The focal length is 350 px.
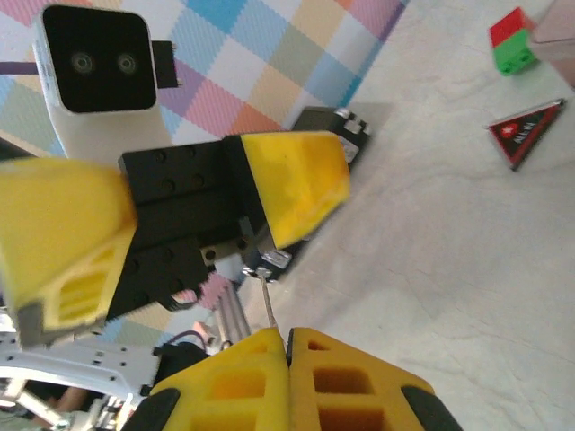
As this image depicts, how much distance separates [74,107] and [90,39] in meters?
0.029

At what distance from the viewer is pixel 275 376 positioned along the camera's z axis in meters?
0.068

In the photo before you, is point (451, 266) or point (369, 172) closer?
point (451, 266)

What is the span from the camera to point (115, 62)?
154mm

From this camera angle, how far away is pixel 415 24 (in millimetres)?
592

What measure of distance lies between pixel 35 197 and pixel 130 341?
800 mm

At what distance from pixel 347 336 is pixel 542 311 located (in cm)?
20.0

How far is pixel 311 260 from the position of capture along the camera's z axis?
21.24 inches

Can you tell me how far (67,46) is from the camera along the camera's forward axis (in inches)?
5.63

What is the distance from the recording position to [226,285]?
0.795 metres

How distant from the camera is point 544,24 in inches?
9.63

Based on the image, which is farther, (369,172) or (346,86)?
(346,86)

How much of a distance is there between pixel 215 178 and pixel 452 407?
0.247 meters

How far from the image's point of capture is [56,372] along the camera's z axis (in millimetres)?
395

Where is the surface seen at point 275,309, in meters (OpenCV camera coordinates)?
(-0.013, 0.148, 0.565)

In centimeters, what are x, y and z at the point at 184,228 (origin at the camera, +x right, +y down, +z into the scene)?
(-4.7, 0.6, 16.9)

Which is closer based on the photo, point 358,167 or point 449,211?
point 449,211

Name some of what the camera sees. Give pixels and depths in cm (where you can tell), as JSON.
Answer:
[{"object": "key", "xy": [268, 300]}, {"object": "red-and-green block", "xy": [514, 41], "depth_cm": 33.6}]
